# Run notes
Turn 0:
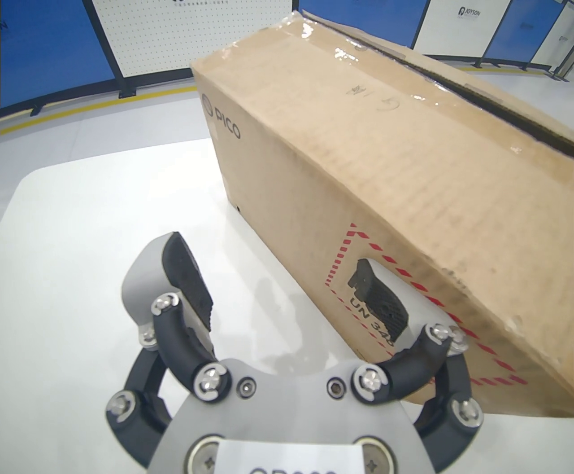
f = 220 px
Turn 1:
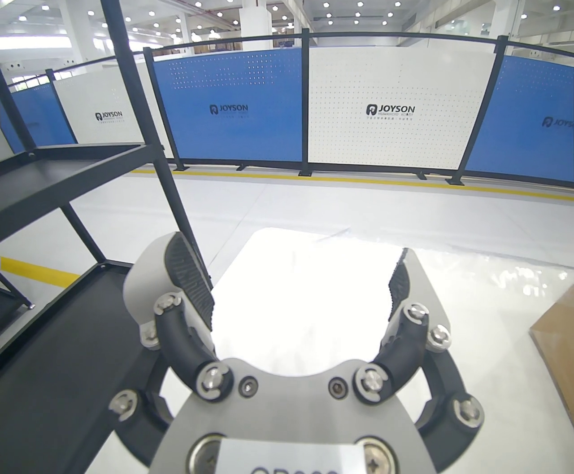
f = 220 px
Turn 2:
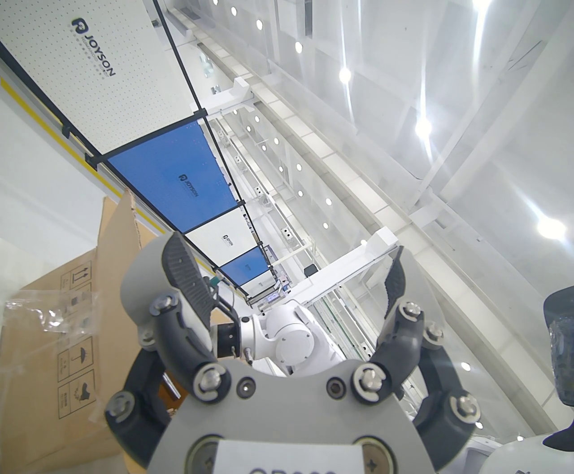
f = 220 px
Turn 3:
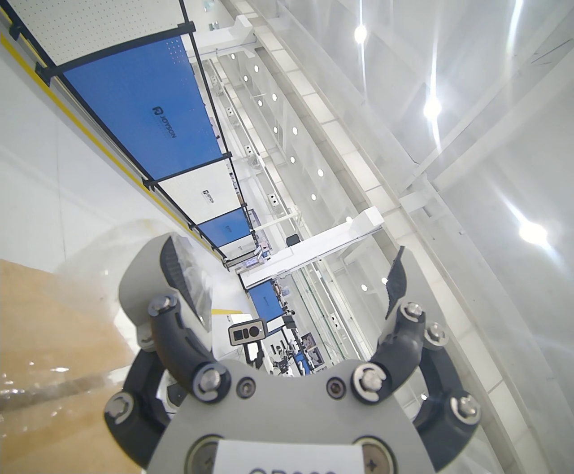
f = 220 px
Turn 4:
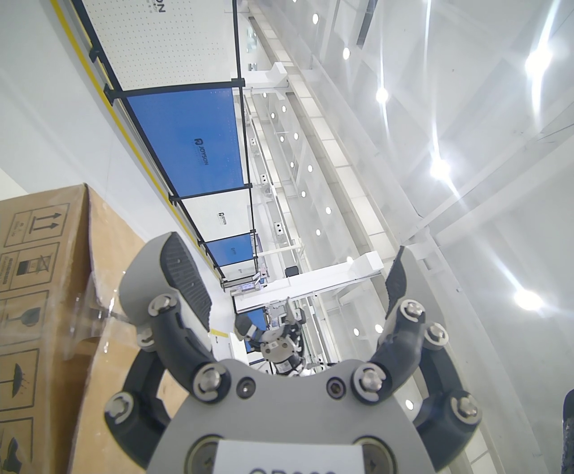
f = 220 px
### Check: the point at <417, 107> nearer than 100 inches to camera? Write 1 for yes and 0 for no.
0

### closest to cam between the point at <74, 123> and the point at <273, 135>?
point at <74, 123>

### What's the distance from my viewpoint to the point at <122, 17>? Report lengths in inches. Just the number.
52.3

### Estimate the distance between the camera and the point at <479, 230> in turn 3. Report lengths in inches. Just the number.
263.0

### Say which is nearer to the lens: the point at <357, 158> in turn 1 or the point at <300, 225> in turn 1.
point at <300, 225> in turn 1

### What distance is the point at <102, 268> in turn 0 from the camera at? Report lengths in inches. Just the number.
9.4

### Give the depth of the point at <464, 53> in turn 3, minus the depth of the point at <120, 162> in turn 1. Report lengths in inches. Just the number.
187.3

